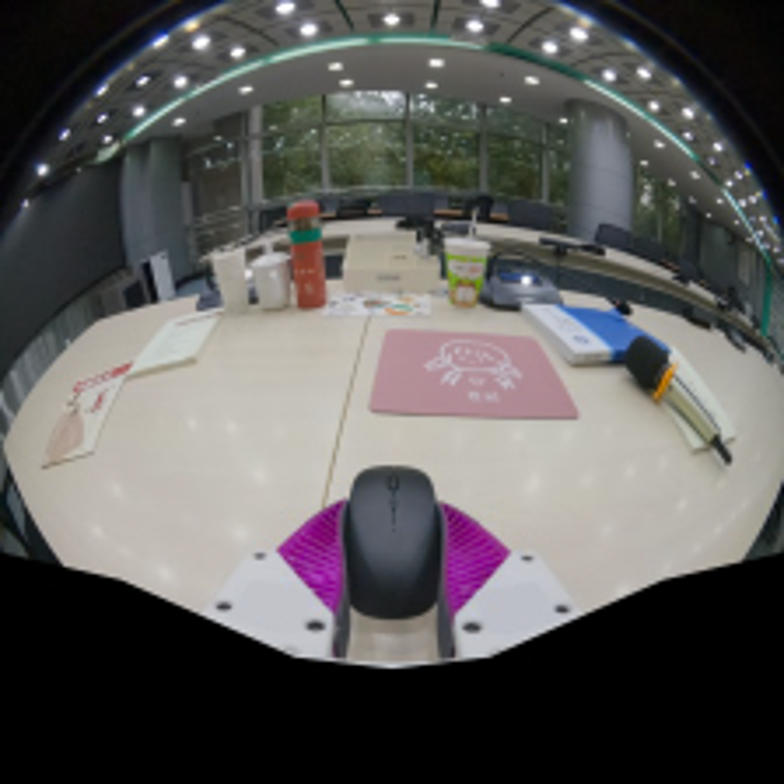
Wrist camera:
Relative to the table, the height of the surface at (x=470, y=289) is 0.047 m.
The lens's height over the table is 0.226 m.
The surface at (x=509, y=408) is 0.000 m above the table.
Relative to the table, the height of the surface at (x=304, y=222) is 0.181 m.
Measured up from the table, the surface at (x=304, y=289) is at 0.043 m.
